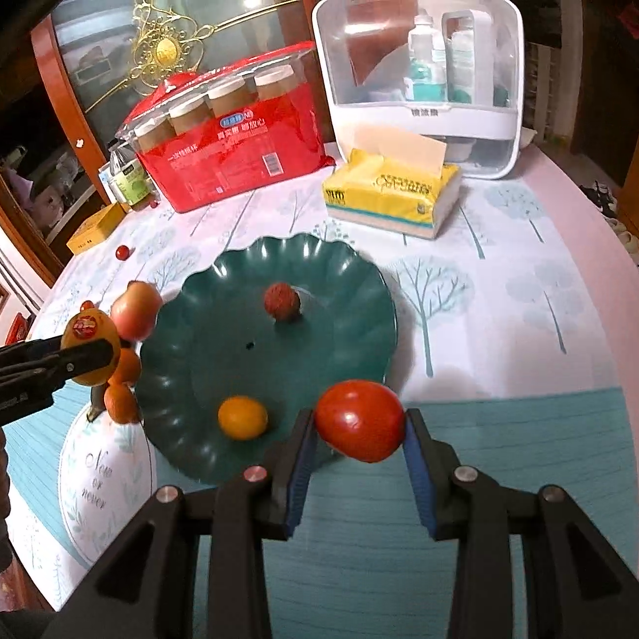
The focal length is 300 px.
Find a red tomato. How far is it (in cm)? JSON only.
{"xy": [359, 421], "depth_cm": 10.4}
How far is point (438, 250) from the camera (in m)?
0.287
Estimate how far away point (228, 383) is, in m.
0.232
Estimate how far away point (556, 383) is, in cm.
19.7
